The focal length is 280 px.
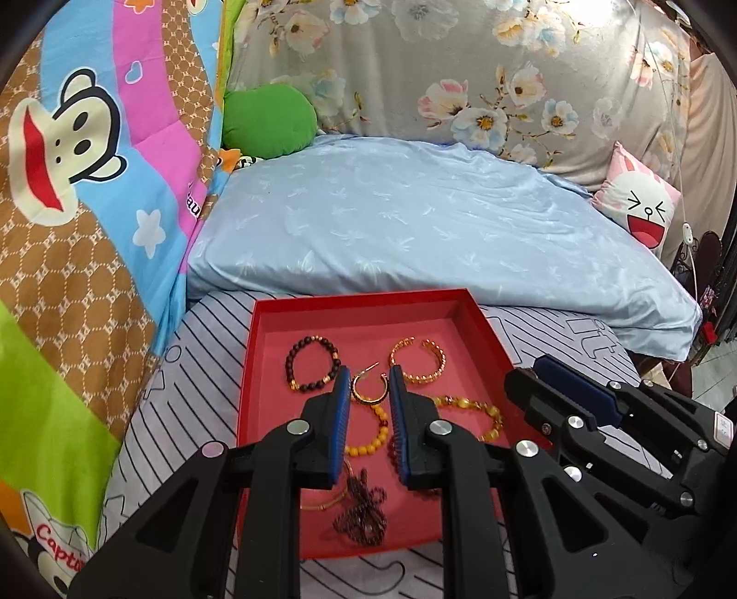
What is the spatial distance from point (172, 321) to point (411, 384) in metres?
0.32

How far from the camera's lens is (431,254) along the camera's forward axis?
0.40 metres

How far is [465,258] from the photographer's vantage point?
402 millimetres

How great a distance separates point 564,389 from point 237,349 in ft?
1.00

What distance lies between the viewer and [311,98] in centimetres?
81.8

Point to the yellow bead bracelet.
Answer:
(369,438)

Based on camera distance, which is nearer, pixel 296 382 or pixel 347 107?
pixel 296 382

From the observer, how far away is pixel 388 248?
39.7cm

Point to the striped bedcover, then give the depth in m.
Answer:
[194, 378], 0.255 m

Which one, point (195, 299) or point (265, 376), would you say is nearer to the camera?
point (265, 376)

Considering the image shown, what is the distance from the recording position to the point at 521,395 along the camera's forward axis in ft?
0.38

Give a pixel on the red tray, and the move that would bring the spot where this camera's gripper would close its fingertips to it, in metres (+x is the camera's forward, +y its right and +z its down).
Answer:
[355,309], offset (0.180, -0.014, -0.024)

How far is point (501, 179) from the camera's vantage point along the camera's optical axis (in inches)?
30.34

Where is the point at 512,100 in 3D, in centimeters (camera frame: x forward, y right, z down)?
(74.5, 52.9, -72.9)

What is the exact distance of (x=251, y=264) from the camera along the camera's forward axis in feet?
1.16

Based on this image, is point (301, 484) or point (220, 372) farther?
point (220, 372)

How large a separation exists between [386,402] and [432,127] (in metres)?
1.00

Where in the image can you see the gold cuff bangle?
[418,364]

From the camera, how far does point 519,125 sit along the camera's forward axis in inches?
32.41

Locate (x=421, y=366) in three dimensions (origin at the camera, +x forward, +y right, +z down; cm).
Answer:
(29.3, 5.6, 7.1)

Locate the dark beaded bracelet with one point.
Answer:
[312, 364]

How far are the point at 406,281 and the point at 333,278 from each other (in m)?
0.09
